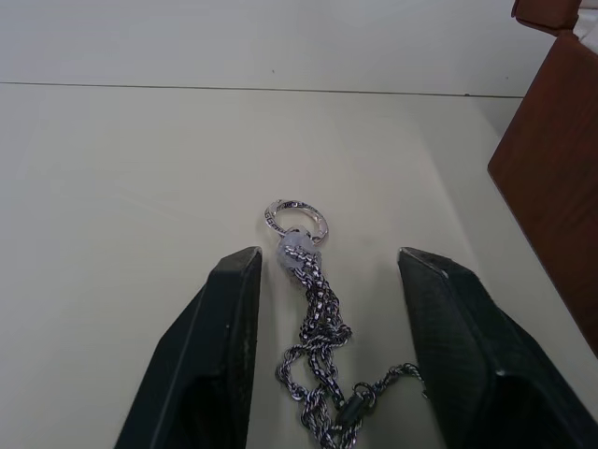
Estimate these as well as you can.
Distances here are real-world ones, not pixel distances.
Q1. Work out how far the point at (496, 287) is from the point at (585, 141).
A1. Estimated: 5 centimetres.

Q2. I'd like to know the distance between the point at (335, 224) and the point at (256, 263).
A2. roughly 4 centimetres

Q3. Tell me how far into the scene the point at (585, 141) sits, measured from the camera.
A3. Its depth is about 10 centimetres.

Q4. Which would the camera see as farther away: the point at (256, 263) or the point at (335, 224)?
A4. That would be the point at (335, 224).

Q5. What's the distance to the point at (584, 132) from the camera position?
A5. About 10 centimetres from the camera.

